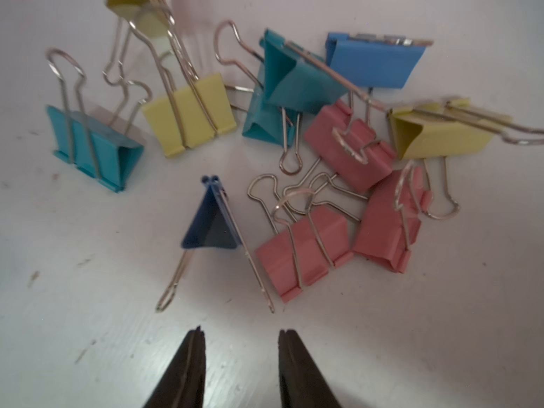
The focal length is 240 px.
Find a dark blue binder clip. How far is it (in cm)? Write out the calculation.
Position in the image: (375, 60)
Edges: (326, 58), (416, 63)
Apparent size = √((416 - 326)² + (63 - 58)²) = 90 px
Physical size ≈ 5.3 cm
Distance from the camera = focal length · physical size / apparent size = 240 · 5.3 / 90 = 14.1 cm
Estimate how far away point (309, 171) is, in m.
0.154
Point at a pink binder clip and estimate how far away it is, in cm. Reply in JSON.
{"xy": [308, 249], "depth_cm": 13.7}
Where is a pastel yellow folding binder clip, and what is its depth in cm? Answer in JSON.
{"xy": [188, 117], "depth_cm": 14.7}
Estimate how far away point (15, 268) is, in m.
0.151
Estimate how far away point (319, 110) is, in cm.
14.6
